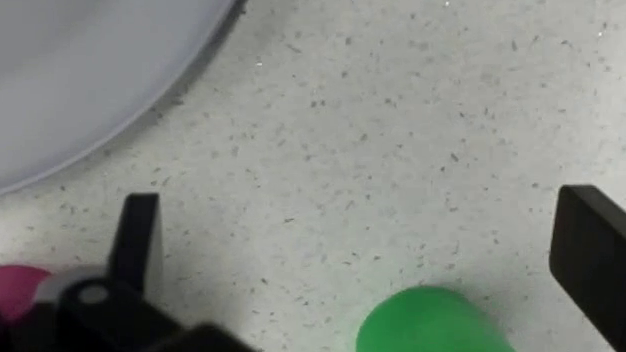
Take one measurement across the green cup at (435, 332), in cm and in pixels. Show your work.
True span ~ 5.7 cm
Edges: (359, 330), (503, 335)
Apparent span = sqrt((503 - 359)**2 + (335 - 330)**2) = 144 px
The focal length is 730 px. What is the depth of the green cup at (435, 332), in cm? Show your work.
Depth = focal length * true span / apparent span = 730 * 5.7 / 144 = 28.9 cm
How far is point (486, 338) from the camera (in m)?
0.284
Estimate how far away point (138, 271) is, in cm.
12.3
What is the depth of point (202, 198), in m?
0.281
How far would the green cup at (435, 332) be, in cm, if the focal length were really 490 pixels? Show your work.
Depth = focal length * true span / apparent span = 490 * 5.7 / 144 = 19.4 cm
